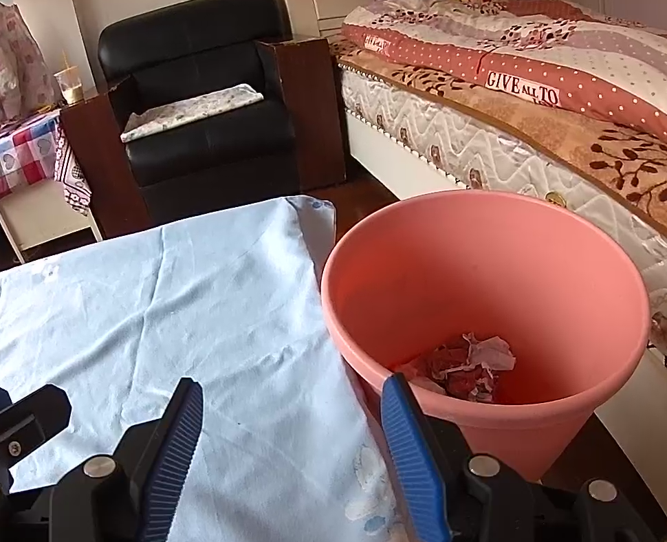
Give the pixel coordinates of a pink bin.
(486, 305)

